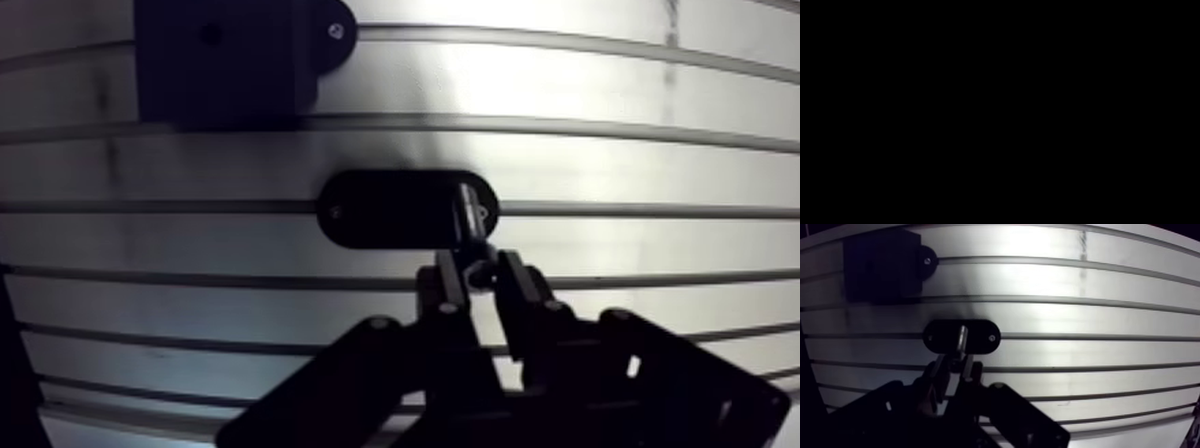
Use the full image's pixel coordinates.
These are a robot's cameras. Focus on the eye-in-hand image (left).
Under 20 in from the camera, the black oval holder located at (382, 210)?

Yes

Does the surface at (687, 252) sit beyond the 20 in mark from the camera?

No

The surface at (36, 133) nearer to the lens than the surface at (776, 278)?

Yes

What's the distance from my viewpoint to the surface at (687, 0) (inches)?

Around 10.4 in

